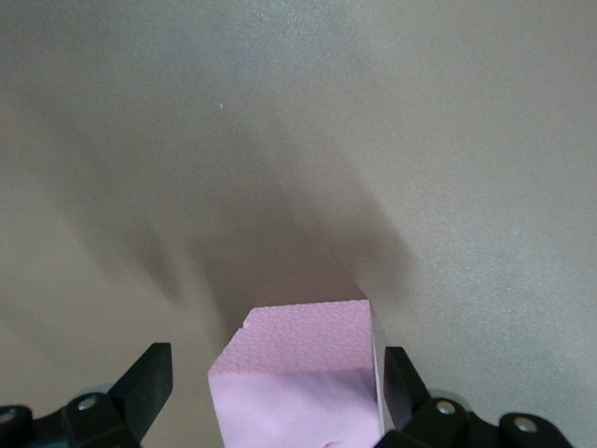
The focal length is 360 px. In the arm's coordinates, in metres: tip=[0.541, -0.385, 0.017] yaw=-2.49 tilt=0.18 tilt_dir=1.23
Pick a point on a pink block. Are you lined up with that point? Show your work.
Pink block: pixel (293, 377)
Going straight down, the gripper lands at: (278, 364)
Gap right in the image ≈ 0.013 m
Gap up in the image ≈ 0.017 m (measured in the arm's xy plane; from this camera angle, the point appears below the landing spot)
Image right, in the arm's axes = (cos(yaw), sin(yaw)) = (cos(-2.49), sin(-2.49)) = (-0.795, -0.606)
Image up, in the arm's axes = (-sin(yaw), cos(yaw)) = (0.606, -0.795)
Move = gap right · image right + gap up · image up = 0.013 · (-0.795, -0.606) + 0.017 · (0.606, -0.795) = (0.000, -0.021) m
Target = tip + move = (0.541, -0.385) + (0.000, -0.021) = (0.541, -0.406) m
Distance to move = √(0.000² + (-0.021)²) = 0.021 m
Lined up (within 0.02 m)? 0.021 ≥ 0.02, so no
